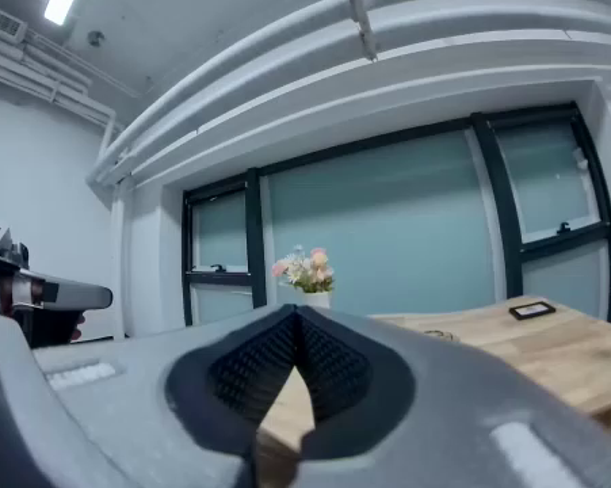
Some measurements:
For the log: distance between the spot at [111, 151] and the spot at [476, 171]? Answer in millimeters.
roughly 2801 mm

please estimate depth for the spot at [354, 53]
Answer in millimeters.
728 mm or so.

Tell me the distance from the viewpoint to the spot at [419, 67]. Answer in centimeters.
About 80.3 cm from the camera.

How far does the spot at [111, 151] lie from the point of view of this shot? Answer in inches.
Roughly 48.4 in from the viewpoint.

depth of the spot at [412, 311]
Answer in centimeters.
The spot at [412, 311] sits about 121.0 cm away.

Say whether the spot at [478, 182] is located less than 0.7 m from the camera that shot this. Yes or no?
No.

